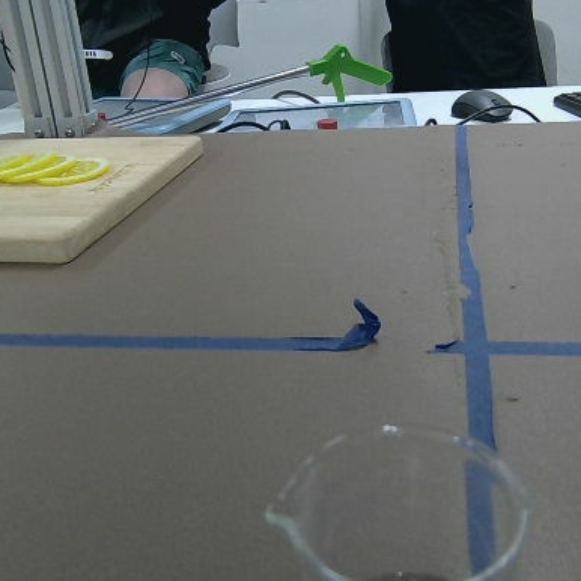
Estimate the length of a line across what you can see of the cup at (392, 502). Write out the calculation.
Real size: about 8.2 cm
Opposite edges: (271, 502), (526, 502)
Apparent size = 526 - 271 = 255 px
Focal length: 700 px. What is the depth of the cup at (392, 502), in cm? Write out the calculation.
Distance = focal length * real size / apparent size = 700 * 8.2 / 255 = 22.5 cm
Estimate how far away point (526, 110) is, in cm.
113.8
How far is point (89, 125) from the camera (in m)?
0.70
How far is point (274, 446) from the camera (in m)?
0.26
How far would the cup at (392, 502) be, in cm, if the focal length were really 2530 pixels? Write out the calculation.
Distance = focal length * real size / apparent size = 2530 * 8.2 / 255 = 81.4 cm
